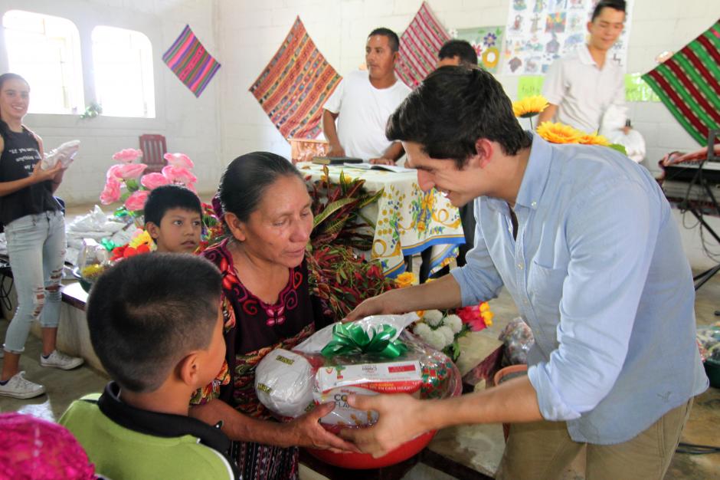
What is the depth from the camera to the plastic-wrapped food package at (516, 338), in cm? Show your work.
Edge pixels: (516, 317), (516, 364)
True span across the line of sight ~ 23.8 cm
Span in pixels = 364 - 317 = 47 px
Focal length ~ 470 px
Depth = focal length * true span / span in pixels = 470 * 23.8 / 47 = 238.0 cm
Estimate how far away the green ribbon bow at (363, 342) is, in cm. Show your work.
Edge pixels: (322, 348), (406, 350)
True span across the line of sight ~ 21.6 cm
Span in pixels = sqrt((406 - 322)**2 + (350 - 348)**2) = 84 px
Depth = focal length * true span / span in pixels = 470 * 21.6 / 84 = 120.9 cm
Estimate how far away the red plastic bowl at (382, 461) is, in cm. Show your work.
Edge pixels: (306, 451), (436, 432)
True span across the line of sight ~ 34.3 cm
Span in pixels = sqrt((436 - 306)**2 + (451 - 432)**2) = 131 px
Depth = focal length * true span / span in pixels = 470 * 34.3 / 131 = 123.1 cm
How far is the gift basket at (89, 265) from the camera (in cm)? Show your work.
Edge pixels: (102, 245), (76, 278)
True span across the line of sight ~ 23.1 cm
Span in pixels = sqrt((102 - 76)**2 + (278 - 245)**2) = 42 px
Depth = focal length * true span / span in pixels = 470 * 23.1 / 42 = 258.5 cm
